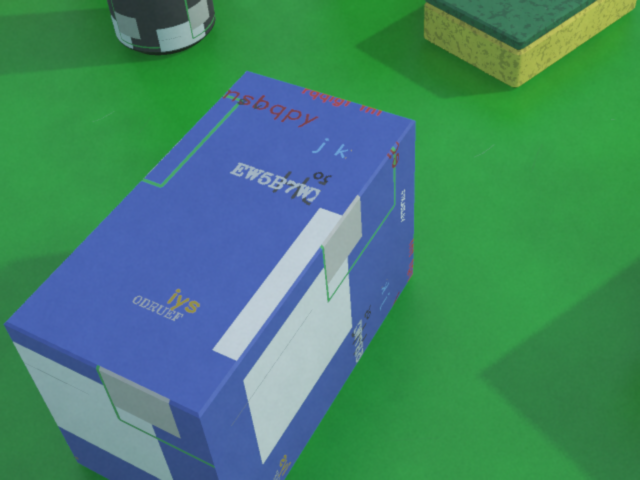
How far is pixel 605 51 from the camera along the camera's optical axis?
438mm

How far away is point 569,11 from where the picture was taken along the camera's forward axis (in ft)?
1.364

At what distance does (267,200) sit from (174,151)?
0.130 ft

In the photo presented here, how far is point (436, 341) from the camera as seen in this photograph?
1.073ft

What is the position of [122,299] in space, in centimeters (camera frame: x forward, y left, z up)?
(24.8, 5.5, -1.7)

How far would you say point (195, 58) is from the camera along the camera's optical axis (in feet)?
1.499

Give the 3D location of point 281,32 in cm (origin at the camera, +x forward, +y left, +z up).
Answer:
(46.8, 2.0, 10.9)

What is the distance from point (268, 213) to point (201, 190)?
0.079 feet

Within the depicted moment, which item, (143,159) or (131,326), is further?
(143,159)

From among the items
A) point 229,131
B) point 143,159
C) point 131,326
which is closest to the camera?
point 131,326

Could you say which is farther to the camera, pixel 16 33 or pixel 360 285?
pixel 16 33

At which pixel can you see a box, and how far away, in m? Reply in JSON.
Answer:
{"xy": [228, 289], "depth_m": 0.248}

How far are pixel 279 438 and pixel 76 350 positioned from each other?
7.3 centimetres

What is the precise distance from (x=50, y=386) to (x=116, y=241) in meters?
0.047

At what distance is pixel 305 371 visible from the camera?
0.909 ft

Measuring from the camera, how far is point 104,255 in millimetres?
260

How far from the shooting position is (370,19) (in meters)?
0.470

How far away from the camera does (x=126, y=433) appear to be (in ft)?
0.841
